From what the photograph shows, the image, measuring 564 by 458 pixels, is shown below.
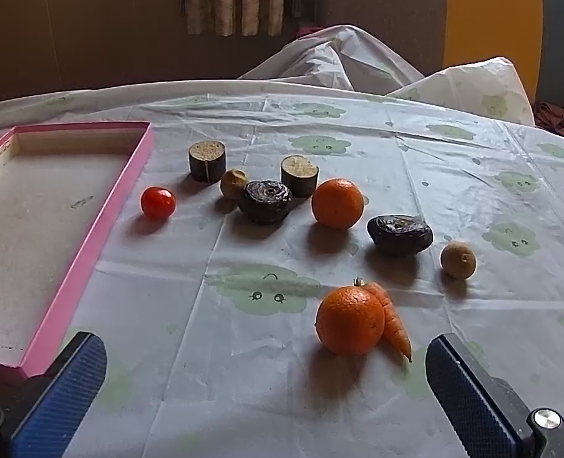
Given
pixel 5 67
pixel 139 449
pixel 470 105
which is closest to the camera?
pixel 139 449

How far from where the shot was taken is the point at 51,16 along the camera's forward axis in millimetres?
1160

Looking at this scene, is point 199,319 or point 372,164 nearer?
point 199,319

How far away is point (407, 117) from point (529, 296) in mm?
314

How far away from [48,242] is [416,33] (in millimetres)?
1087

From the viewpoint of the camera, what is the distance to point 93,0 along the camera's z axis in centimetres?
113.1

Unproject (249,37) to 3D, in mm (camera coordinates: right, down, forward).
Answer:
(-104, -651, 1189)

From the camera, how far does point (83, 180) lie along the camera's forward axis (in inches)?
13.36

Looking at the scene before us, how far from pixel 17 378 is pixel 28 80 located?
169.5cm

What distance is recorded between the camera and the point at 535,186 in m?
0.38

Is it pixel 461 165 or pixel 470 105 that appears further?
pixel 470 105

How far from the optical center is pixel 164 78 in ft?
4.35

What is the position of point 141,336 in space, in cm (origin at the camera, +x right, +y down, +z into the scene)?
(-8.5, 6.5, 21.5)

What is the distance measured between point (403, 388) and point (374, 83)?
2.472 feet

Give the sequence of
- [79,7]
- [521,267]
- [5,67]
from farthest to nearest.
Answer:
[5,67]
[79,7]
[521,267]

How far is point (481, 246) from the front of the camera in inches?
11.70

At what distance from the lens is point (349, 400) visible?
190 mm

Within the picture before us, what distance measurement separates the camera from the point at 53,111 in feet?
1.50

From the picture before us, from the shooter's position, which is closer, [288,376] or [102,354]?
[102,354]

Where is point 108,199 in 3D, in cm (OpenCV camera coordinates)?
(-13.2, -2.2, 27.3)

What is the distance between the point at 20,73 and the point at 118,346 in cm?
170.4

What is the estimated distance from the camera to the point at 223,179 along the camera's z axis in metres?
0.32

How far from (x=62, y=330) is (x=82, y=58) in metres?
1.46
